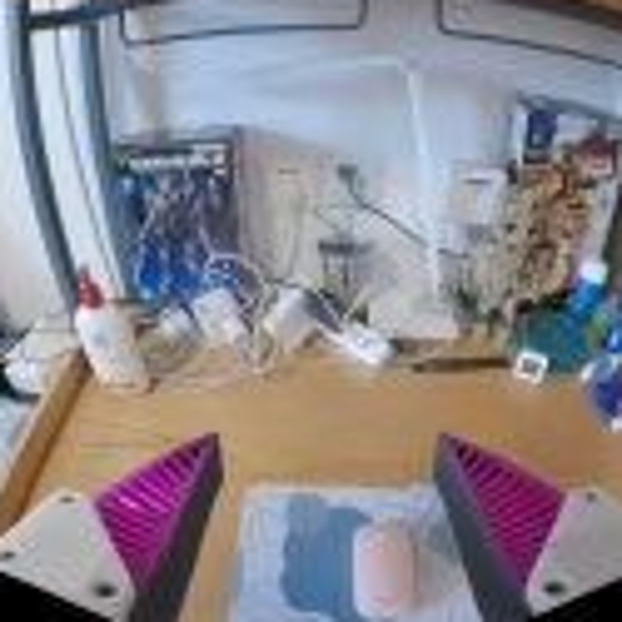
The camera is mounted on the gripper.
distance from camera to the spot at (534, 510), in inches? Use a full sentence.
The spot at (534, 510) lies at roughly 3.8 in from the camera.
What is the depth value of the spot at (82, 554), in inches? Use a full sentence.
The camera is separated from the spot at (82, 554) by 3.0 in.
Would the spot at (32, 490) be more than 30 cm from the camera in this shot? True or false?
true
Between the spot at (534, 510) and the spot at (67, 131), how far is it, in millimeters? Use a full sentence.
Going straight from the spot at (67, 131) to the spot at (534, 510) covers 804 mm.
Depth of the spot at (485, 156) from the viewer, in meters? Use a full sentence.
The z-distance from the camera to the spot at (485, 156) is 0.626 m.
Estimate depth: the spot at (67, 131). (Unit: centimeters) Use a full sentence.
The range from the camera to the spot at (67, 131) is 62.6 cm.
